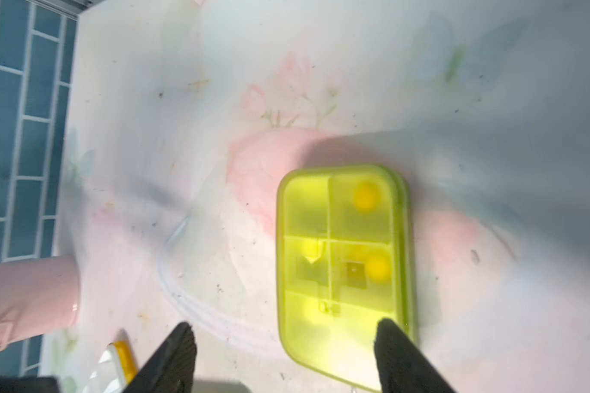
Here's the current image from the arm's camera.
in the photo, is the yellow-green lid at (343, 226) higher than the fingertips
yes
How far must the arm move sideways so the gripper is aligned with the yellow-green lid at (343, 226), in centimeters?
right by 3.2
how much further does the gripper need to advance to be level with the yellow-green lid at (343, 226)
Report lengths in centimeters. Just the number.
5.4
